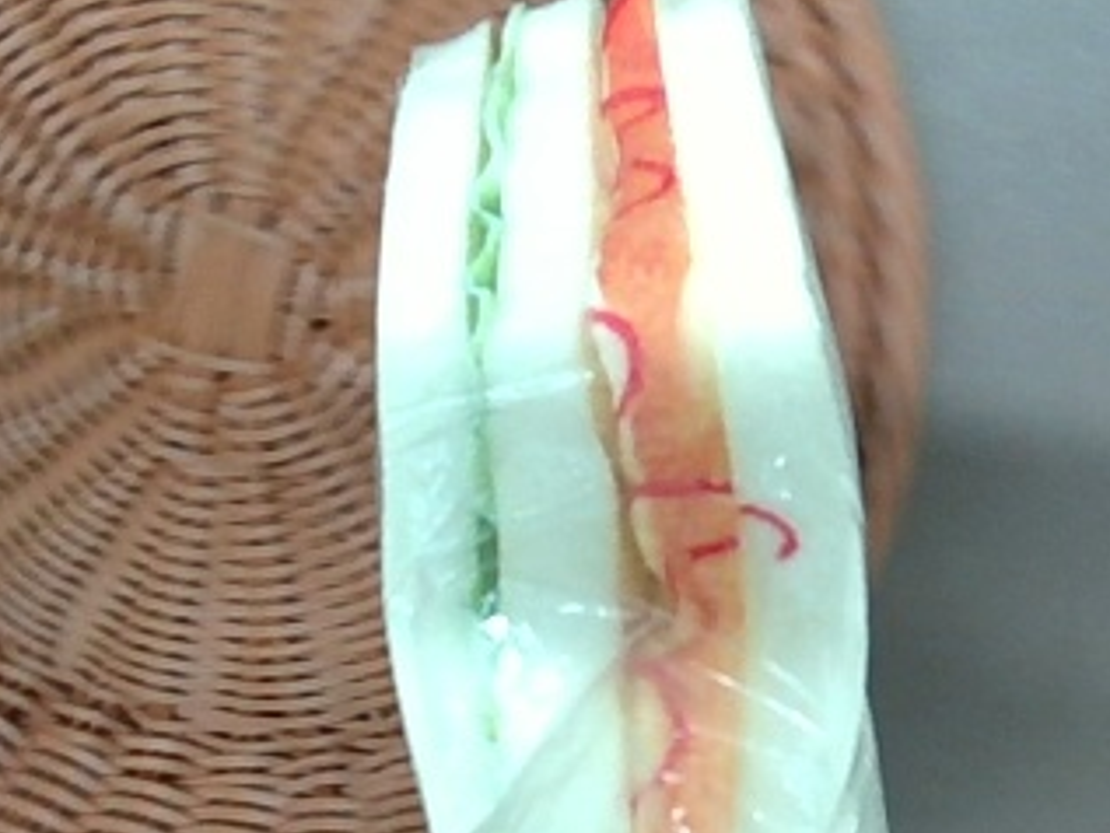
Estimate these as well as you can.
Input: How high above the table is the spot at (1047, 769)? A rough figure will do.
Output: It's 0 centimetres up.
